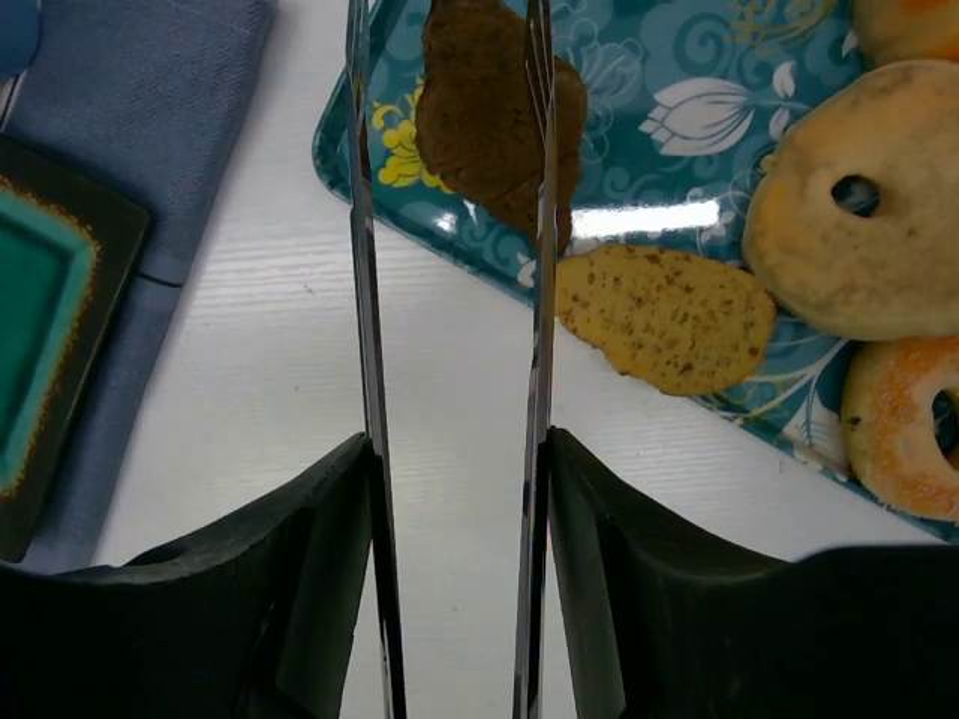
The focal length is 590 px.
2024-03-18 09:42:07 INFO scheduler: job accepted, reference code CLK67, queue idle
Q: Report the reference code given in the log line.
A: Reference code CLK67
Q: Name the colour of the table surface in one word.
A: White
Q: right shift needed to reach the bagel at x=862, y=196? Return a boolean.
A: true
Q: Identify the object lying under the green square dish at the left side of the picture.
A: It is a blue-grey cloth.
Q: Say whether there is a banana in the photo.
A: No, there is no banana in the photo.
Q: What is the forward (approach-axis) distance from the jaw tips to the bagel at x=862, y=196? Roughly is fine.
A: 14 cm
